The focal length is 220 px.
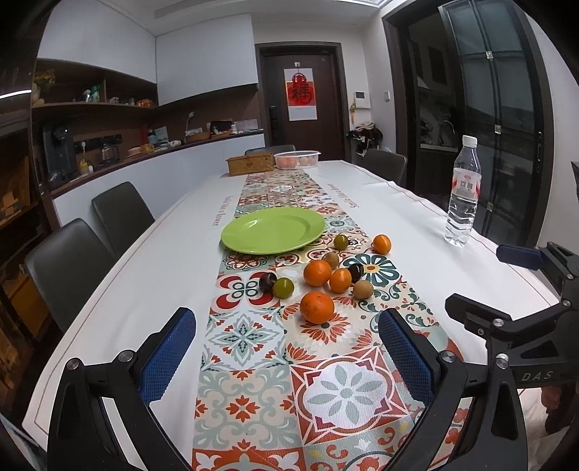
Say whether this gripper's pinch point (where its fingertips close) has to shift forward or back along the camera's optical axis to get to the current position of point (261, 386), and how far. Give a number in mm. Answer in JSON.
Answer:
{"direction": "forward", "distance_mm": 59}

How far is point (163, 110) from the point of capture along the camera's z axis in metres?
1.815

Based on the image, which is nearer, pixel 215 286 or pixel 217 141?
pixel 215 286

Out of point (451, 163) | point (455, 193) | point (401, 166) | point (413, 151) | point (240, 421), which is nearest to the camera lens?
point (240, 421)

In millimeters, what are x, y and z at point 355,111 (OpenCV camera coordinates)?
(788, -1539, 2122)

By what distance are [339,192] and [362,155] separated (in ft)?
5.768

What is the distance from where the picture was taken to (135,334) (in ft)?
0.814

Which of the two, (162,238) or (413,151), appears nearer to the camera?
(162,238)

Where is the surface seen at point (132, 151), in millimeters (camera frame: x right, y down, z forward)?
(-1312, -807, 1431)

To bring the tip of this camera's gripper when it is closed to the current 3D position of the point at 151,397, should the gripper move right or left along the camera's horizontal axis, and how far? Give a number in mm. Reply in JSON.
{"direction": "left", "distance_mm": 50}

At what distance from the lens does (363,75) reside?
6.238 ft

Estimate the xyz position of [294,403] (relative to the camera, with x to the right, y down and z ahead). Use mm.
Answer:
(7, 146, 171)

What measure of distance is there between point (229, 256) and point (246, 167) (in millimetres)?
878

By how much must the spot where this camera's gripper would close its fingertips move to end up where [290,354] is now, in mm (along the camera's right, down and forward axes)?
(4, 82, 90)

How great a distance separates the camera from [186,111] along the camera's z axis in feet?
6.269

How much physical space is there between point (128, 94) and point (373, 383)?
2.574 metres

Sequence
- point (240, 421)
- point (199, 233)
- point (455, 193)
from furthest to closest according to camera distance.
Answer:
1. point (199, 233)
2. point (455, 193)
3. point (240, 421)

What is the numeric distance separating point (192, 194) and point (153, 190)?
78.5 centimetres

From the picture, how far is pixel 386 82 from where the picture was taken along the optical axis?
1595 millimetres

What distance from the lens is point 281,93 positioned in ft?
6.969

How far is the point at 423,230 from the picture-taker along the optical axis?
434 mm

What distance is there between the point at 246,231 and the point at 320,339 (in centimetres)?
31.7

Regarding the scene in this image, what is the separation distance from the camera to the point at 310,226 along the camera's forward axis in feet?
1.536

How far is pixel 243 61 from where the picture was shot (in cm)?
153.8

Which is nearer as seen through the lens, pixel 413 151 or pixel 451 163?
pixel 413 151

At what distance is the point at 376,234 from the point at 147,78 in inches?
90.79

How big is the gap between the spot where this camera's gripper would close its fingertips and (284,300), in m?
0.174
